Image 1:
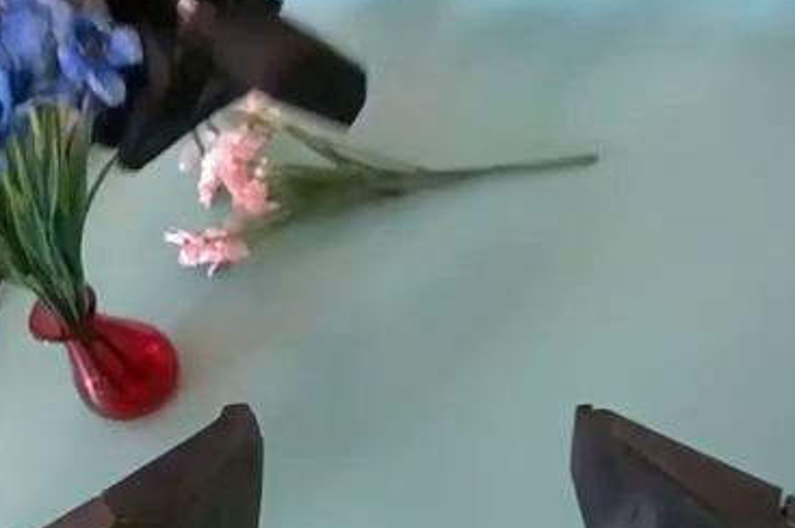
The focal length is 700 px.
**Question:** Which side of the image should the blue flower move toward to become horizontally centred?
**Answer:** right

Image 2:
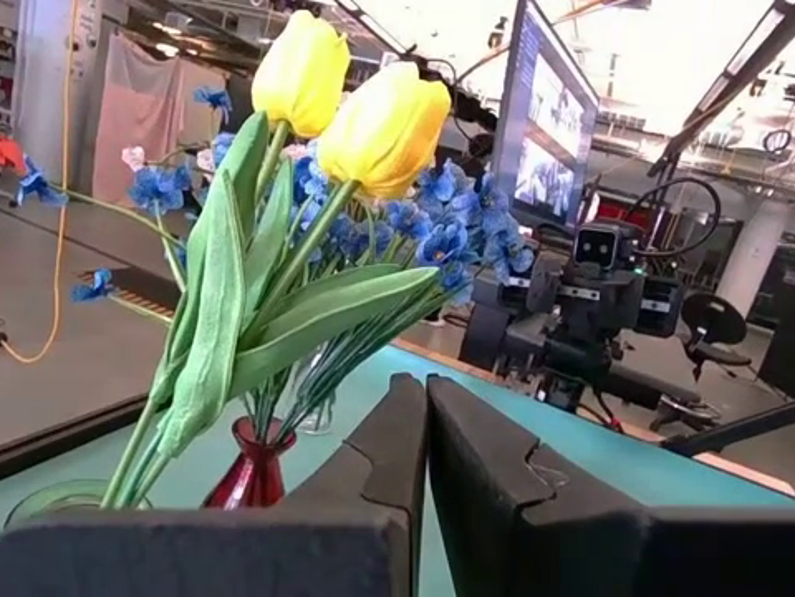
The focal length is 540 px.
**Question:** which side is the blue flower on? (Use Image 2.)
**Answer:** left

